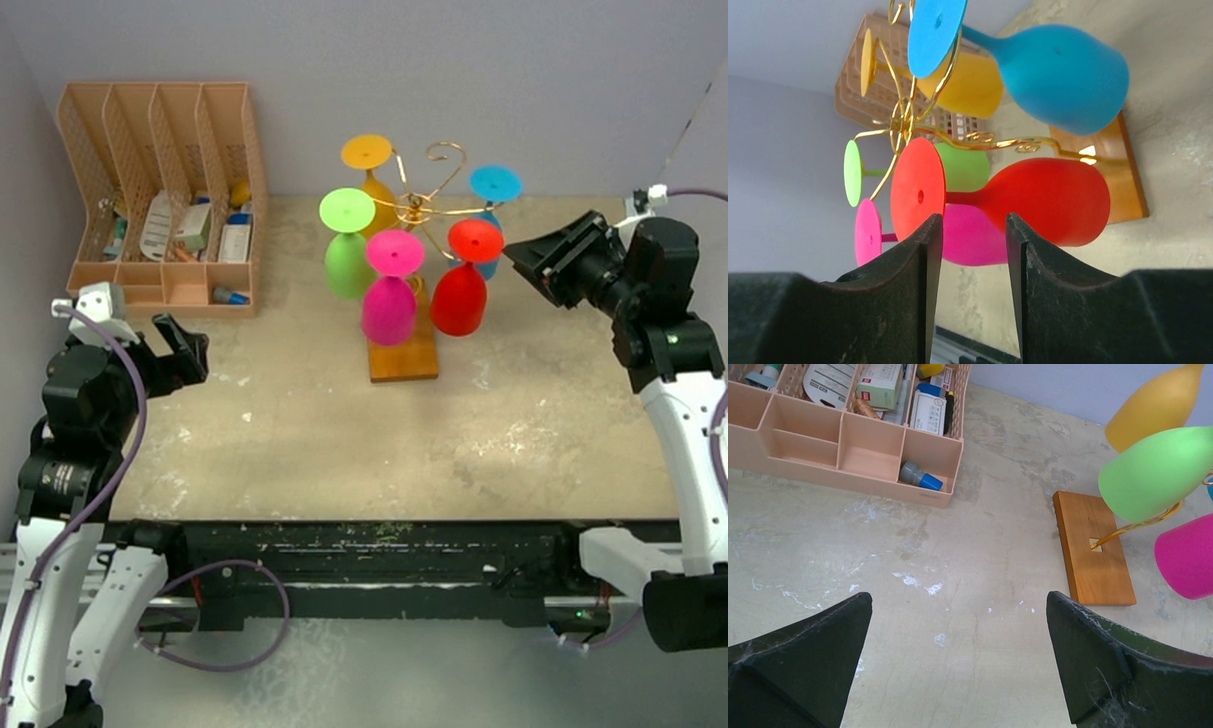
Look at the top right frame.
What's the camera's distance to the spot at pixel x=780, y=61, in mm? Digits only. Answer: 716
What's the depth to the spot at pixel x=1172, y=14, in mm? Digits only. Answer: 379
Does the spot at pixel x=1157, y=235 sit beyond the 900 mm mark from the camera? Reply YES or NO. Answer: NO
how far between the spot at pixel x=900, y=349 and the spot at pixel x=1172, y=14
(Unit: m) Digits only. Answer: 0.486
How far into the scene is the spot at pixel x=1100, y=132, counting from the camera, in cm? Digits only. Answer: 43.7
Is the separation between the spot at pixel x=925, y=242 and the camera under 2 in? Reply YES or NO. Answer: NO
